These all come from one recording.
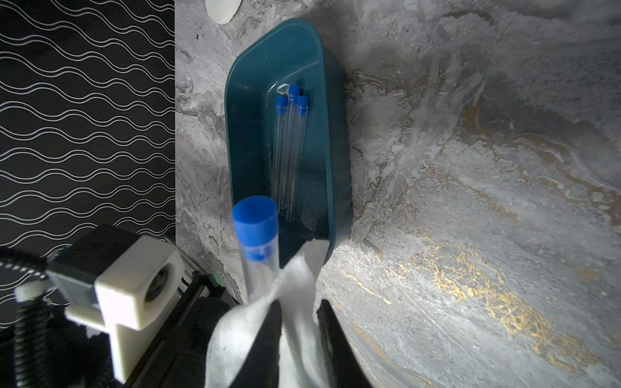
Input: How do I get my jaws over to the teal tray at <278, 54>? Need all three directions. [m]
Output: left by 0.029, up by 0.108 and forward by 0.242
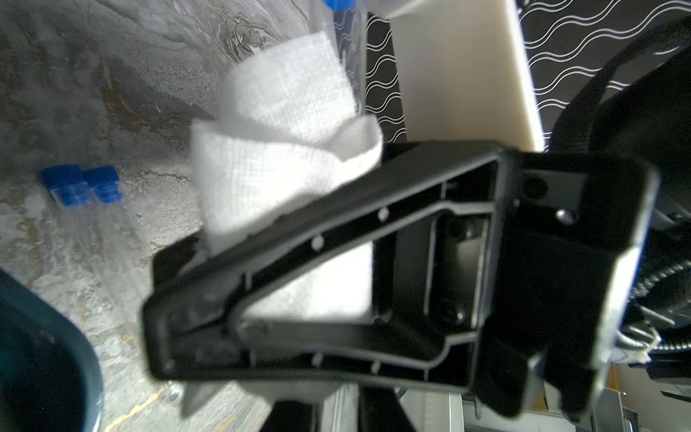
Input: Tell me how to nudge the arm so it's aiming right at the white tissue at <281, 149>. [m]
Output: left by 0.014 and up by 0.073
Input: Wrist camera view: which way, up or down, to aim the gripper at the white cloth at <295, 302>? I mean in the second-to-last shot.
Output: up
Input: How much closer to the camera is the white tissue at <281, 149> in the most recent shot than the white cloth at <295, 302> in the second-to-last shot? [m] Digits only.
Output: 0.030
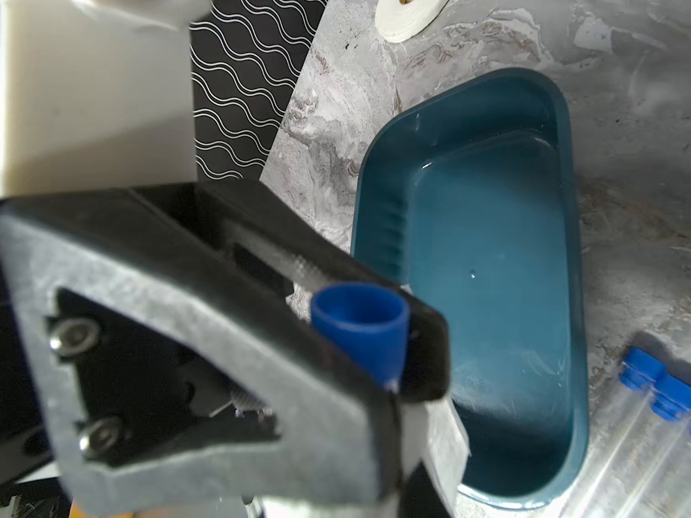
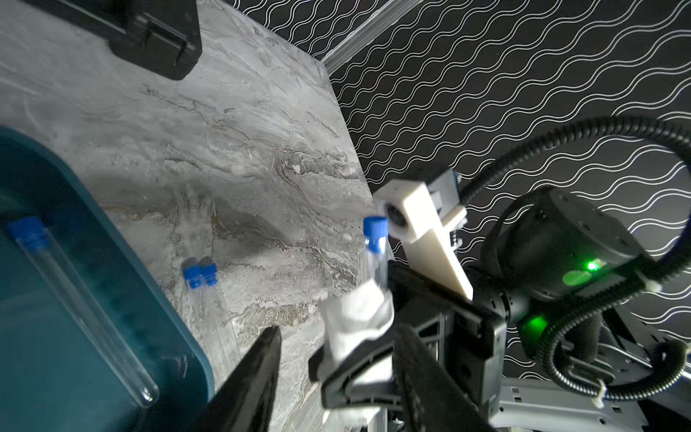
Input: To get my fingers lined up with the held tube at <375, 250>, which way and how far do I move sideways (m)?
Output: right by 0.023
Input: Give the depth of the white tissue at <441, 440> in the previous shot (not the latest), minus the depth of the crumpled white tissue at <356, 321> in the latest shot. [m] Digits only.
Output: -0.067
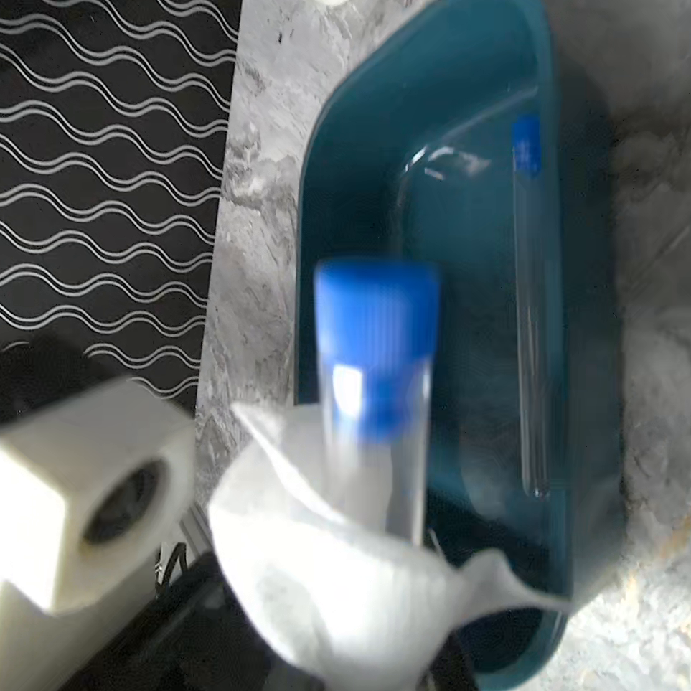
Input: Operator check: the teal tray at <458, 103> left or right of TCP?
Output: right
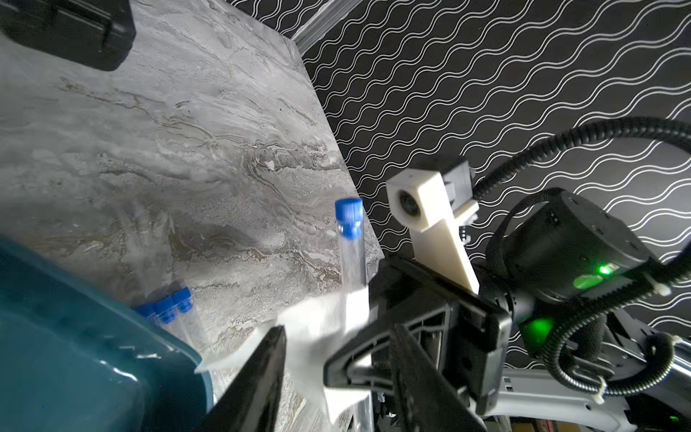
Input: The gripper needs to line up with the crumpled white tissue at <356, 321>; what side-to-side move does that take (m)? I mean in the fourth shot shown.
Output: right by 0.009
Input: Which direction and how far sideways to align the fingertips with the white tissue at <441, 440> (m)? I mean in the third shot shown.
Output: right by 0.019
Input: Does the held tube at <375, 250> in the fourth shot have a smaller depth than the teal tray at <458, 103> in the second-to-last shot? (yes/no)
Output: Yes
